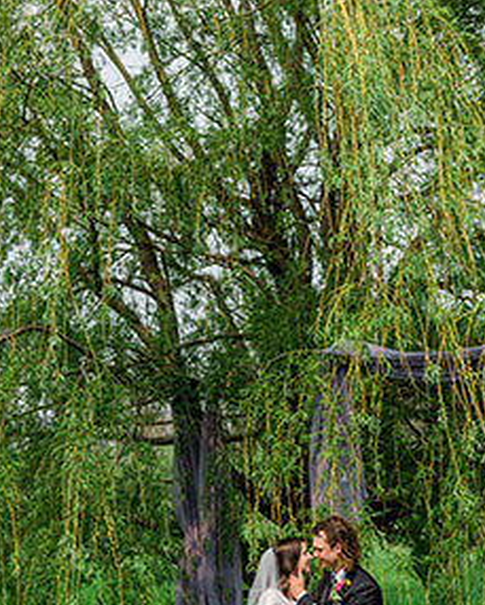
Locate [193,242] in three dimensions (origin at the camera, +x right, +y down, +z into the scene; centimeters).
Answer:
(-24, -30, 539)

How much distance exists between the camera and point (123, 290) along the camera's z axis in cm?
567

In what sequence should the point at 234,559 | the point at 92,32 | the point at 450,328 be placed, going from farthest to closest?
the point at 234,559, the point at 92,32, the point at 450,328

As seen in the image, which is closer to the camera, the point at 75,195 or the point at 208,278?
the point at 75,195

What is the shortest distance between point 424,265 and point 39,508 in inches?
78.4

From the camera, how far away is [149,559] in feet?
16.1

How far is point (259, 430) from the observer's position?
5.13 meters

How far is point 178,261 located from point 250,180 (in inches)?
22.2

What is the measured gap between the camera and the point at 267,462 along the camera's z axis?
4835 mm

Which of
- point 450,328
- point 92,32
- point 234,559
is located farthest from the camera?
point 234,559

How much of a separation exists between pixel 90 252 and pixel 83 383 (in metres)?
0.60

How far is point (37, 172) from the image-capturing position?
491 centimetres

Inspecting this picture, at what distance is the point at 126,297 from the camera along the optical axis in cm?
579

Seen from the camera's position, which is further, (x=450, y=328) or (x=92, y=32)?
(x=92, y=32)

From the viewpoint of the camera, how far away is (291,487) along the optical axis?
5153 millimetres

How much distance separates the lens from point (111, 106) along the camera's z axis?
17.8 ft

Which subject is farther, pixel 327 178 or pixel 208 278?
pixel 208 278

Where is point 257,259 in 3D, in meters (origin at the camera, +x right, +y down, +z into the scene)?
(0.08, -0.23, 5.77)

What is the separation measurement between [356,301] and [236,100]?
1338mm

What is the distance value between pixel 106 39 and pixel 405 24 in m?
1.59

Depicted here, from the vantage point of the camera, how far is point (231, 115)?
5462mm

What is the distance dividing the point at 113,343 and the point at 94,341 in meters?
0.33

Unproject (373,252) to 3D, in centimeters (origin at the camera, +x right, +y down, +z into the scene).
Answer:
(52, -20, 433)
